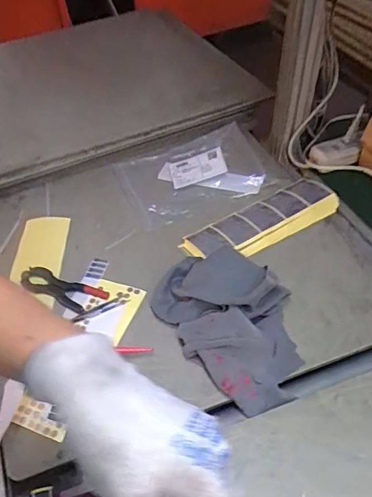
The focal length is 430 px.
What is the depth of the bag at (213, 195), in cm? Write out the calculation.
Endpoints: (133, 203), (267, 154)
Physical size ≈ 27.1 cm
Size in pixels = √((267 - 133)² + (203 - 154)²) = 143 px
Depth = focal length × physical size / size in pixels = 430 × 27.1 / 143 = 81.5 cm
